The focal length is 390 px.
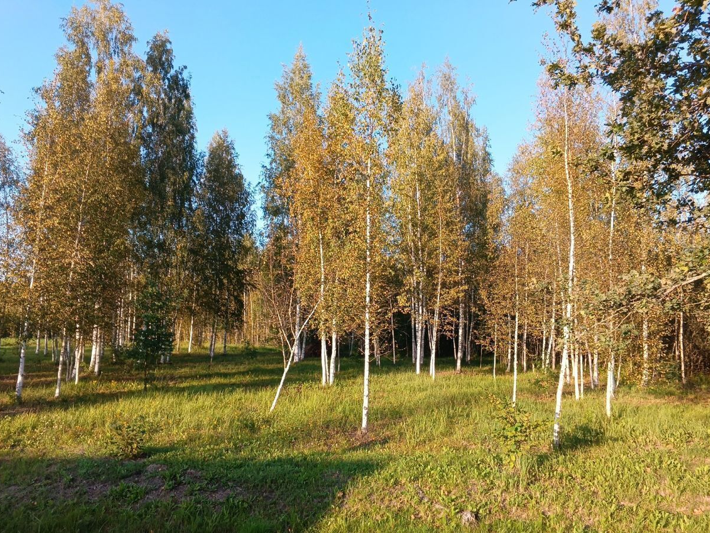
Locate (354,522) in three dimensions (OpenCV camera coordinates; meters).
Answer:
(-0.01, 3.19, 4.90)

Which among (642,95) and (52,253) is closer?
(642,95)

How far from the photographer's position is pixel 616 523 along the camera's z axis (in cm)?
475

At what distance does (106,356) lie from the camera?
933 inches

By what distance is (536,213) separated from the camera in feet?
47.8

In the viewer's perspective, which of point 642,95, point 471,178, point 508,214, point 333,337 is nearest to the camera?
point 642,95

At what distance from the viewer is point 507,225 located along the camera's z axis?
17.5m

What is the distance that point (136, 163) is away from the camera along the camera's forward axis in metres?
18.2

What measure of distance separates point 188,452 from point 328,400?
5.35m

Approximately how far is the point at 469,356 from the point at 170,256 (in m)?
22.1

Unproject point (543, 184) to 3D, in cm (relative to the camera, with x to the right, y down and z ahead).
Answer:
(581, -252, 1194)

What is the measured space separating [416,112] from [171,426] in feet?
64.8

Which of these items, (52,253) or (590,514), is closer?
(590,514)

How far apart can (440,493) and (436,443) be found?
2827mm

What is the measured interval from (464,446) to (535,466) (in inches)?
73.6

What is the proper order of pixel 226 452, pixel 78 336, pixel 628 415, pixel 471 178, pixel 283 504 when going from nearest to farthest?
pixel 283 504 < pixel 226 452 < pixel 628 415 < pixel 78 336 < pixel 471 178

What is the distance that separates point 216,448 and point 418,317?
1381 centimetres

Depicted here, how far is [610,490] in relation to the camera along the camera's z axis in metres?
5.68

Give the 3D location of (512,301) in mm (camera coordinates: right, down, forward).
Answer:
(6569, 1443, 16225)

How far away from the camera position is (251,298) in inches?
1680

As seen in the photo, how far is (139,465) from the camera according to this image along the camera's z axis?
653cm

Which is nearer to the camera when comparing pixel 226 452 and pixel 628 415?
pixel 226 452

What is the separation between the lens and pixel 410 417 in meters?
10.5
